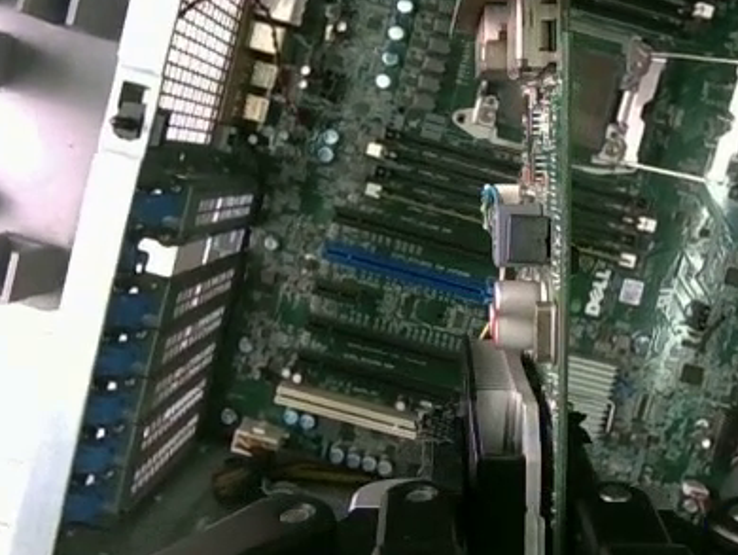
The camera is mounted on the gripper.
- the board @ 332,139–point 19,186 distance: 0.186 m
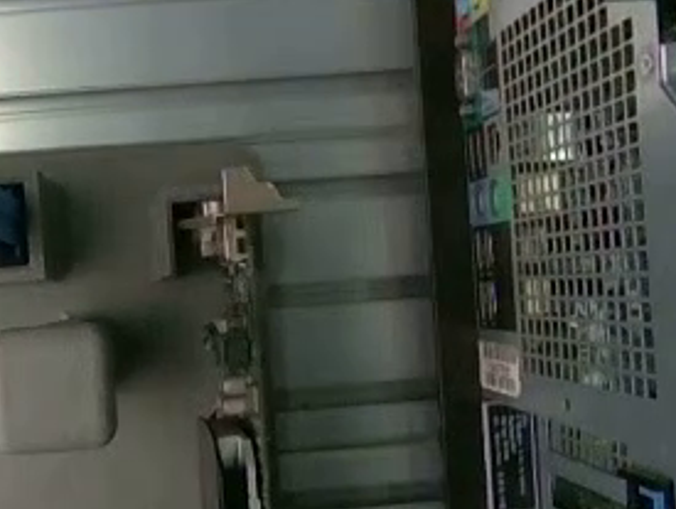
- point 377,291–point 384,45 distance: 0.093 m
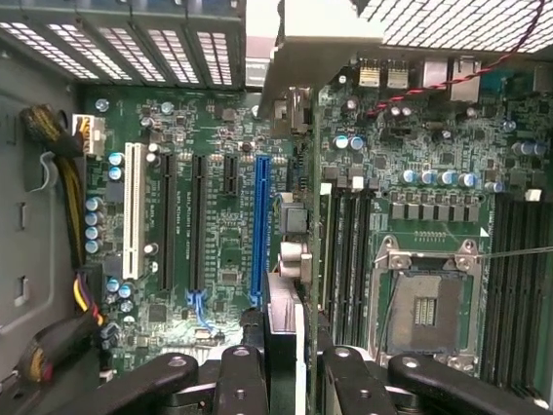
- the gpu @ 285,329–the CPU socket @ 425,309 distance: 0.183 m
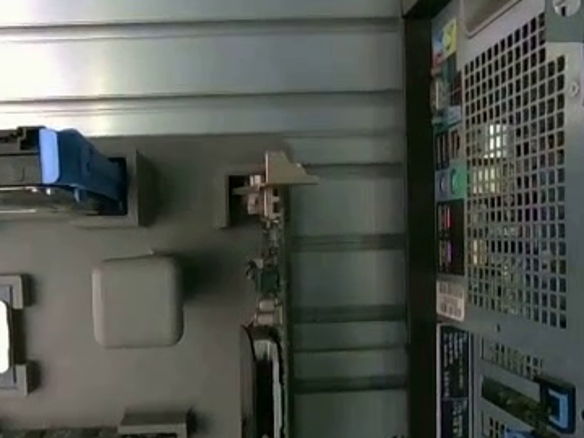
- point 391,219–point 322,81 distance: 0.085 m
